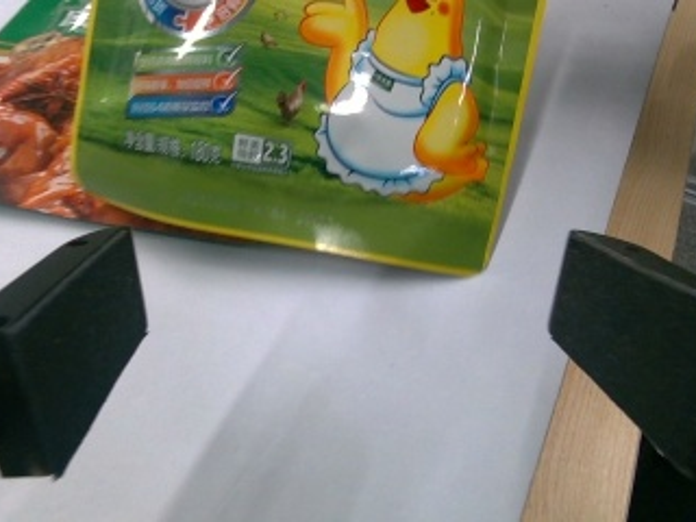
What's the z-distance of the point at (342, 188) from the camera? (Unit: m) 0.167 m.
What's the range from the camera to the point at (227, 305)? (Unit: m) 0.160 m.
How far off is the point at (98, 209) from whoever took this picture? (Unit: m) 0.171 m.
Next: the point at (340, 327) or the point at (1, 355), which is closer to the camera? The point at (1, 355).
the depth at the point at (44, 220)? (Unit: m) 0.171 m.
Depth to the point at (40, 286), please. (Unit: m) 0.069 m.
